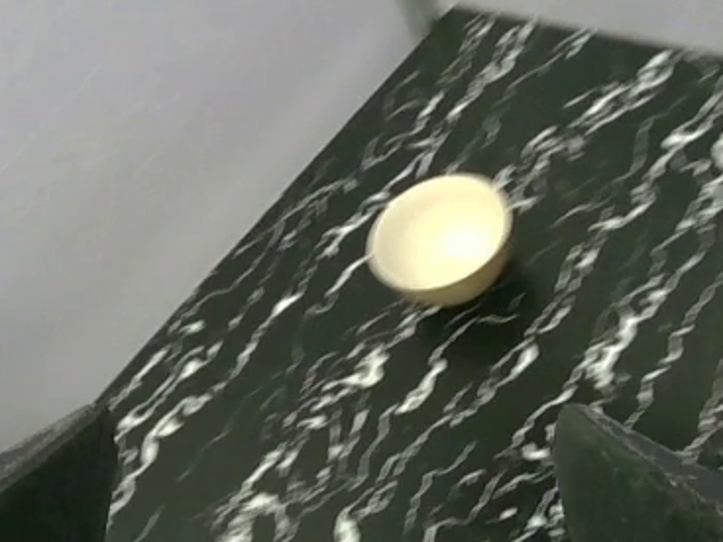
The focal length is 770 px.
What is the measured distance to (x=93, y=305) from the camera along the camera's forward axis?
0.77 meters

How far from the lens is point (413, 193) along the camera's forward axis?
0.66 m

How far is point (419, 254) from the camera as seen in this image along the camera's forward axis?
65.5cm

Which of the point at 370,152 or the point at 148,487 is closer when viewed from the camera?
the point at 148,487

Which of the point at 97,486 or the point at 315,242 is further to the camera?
the point at 315,242

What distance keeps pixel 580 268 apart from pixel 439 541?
0.25 m

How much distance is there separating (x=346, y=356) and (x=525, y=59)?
366 mm

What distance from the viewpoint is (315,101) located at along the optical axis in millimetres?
869

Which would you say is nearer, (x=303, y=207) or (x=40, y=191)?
(x=40, y=191)

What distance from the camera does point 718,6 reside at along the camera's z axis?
0.67m

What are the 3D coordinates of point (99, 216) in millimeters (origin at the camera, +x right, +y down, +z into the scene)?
(-254, -52, 741)

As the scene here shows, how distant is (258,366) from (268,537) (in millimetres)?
164

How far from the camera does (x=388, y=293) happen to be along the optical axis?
689 millimetres

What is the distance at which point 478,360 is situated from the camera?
61.1 centimetres

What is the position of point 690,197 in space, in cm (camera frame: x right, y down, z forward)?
(26.3, -5.8, 62.6)

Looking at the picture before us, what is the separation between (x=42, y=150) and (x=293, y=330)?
275mm

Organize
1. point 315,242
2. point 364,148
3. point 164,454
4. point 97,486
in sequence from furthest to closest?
point 364,148, point 315,242, point 164,454, point 97,486

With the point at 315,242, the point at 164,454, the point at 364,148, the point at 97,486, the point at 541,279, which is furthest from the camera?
the point at 364,148

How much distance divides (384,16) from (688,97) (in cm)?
35.8

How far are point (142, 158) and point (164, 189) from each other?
42mm

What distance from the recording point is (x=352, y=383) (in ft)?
2.12

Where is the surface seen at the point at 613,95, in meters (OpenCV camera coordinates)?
(0.232, -0.161, 0.724)

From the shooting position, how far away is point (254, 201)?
0.83 meters
